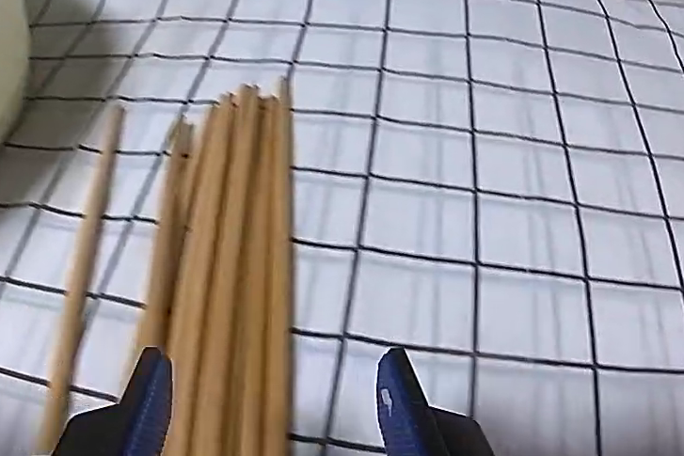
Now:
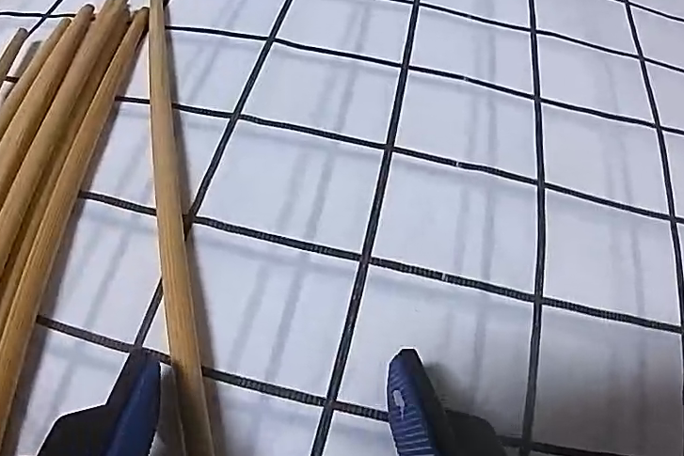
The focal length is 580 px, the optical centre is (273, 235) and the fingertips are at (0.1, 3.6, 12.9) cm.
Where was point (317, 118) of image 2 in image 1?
[424, 176]
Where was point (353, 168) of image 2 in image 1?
[455, 207]
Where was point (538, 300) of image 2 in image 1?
[587, 280]
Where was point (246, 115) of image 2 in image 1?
[375, 175]
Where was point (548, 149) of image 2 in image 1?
[577, 181]
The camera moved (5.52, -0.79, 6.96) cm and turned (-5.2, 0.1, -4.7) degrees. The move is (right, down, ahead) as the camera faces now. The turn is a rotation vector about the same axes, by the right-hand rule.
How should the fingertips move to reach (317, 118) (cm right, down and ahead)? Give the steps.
Match in image 1: (424, 176)
Lens distortion: small
Without the rotation = (424, 176) rotated by (5.2, -0.1, 4.7) degrees = (431, 135)
Parallax in x = 431 - 317 = 114 px
Pixels from centre = 431 - 273 = 158 px
Depth = (focal length * move right - pixels from centre * move ahead) / parallax = (580 * 5.52 - 158 * 6.96) / 114 = (3201.6 - 1099.68) / 114 = 2101.92 / 114 = 18.4 cm
Right of the camera = (x - centre x) * depth / focal length = (317 - 273) * 18.4 / 580 = 1.4 cm
Down from the camera = (y - centre y) * depth / focal length = (118 - 235) * 18.4 / 580 = -3.7 cm
From the fingertips = (right, down, depth) - fingertips = (1.4, -3.7, 18.4) - (0.1, 3.6, 12.9) = (1.3, -7.3, 5.5) cm
If I closed now, would that point be between the fingertips? no
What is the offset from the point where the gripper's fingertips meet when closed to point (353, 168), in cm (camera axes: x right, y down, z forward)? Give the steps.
Match in image 1: (455, 207)
Lens distortion: too large to triangulate
Estimated depth: about 16.4 cm
Right of the camera = (x - centre x) * depth / focal length = (353 - 273) * 16.4 / 580 = 2.3 cm
Down from the camera = (y - centre y) * depth / focal length = (168 - 235) * 16.4 / 580 = -1.9 cm
From the fingertips = (right, down, depth) - fingertips = (2.3, -1.9, 16.4) - (0.1, 3.6, 12.9) = (2.2, -5.5, 3.5) cm
If I closed now, would that point be between the fingertips? no
